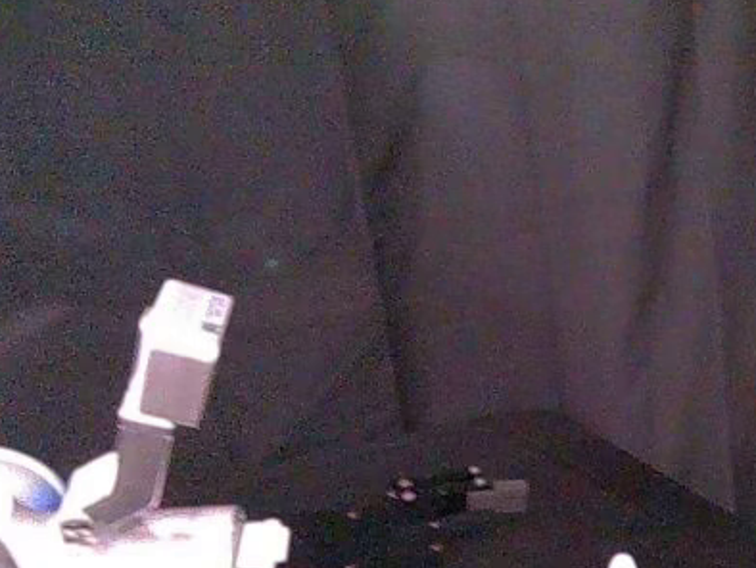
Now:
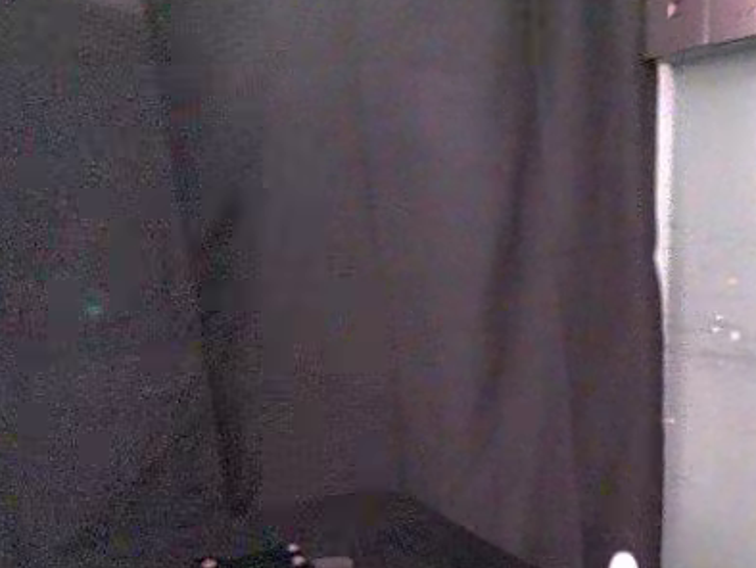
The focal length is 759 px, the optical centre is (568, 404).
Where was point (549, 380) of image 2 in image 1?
[701, 301]
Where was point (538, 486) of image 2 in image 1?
[688, 405]
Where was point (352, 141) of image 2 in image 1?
[508, 66]
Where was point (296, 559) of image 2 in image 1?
[478, 481]
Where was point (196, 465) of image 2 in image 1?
[374, 384]
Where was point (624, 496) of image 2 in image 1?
out of view
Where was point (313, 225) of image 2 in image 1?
[473, 153]
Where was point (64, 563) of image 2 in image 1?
[270, 469]
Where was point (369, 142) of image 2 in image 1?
[524, 66]
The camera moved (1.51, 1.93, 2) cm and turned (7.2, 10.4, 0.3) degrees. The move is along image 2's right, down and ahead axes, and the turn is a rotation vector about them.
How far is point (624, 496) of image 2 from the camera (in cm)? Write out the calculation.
Match in image 1: out of view, so can't triangulate
Estimated depth ≈ 92.1 cm
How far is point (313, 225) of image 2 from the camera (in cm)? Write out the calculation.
Match in image 1: (473, 153)
Lens distortion: small
Without the rotation = (473, 153) rotated by (-7.2, -10.4, -0.3) degrees = (333, 248)
Parallax in y = 248 − 225 = 23 px
Pixels from centre = 248 − 404 = -156 px
Depth = (focal length × move down − pixels from centre × move ahead) ÷ parallax = (759 × 1.93 − (-156) × 2) ÷ 23 = (1464.87 − (-312)) ÷ 23 = 1776.87 ÷ 23 = 77.3 cm
